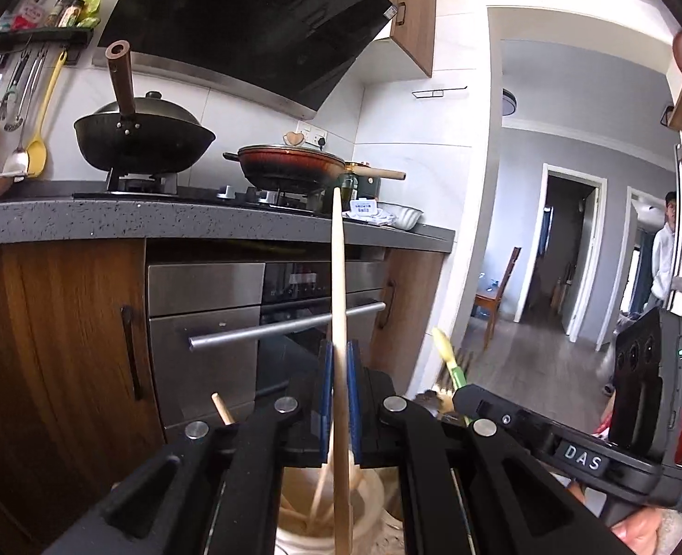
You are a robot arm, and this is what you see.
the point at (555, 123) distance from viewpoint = 2.46 meters
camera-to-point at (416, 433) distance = 0.07 meters
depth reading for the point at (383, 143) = 1.23 meters
